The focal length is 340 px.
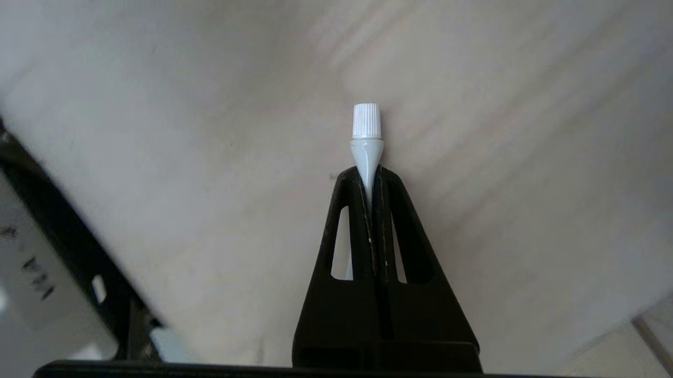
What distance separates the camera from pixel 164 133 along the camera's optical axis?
127mm

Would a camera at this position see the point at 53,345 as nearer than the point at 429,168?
No

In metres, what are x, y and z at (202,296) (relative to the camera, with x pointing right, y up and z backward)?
(-0.053, -0.042, -0.131)

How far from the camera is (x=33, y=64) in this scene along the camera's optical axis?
0.128m

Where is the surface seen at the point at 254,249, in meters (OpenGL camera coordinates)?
(-0.031, -0.023, -0.128)

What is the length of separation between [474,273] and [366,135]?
64 mm

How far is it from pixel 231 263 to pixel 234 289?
0.010 metres

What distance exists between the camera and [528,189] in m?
0.119

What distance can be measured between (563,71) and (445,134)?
4.5 centimetres

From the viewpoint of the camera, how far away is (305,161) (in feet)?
0.405

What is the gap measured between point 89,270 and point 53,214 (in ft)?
0.195

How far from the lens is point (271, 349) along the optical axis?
0.428ft

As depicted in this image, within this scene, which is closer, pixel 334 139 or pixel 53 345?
pixel 334 139

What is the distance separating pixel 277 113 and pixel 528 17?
93 mm

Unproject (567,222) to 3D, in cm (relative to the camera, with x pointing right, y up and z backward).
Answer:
(8.1, -1.2, -11.8)

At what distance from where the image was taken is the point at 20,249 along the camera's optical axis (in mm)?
253

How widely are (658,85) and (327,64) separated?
0.113 metres

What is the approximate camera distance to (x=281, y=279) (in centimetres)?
12.8

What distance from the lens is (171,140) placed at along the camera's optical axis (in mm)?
127

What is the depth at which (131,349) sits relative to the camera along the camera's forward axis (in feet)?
0.933
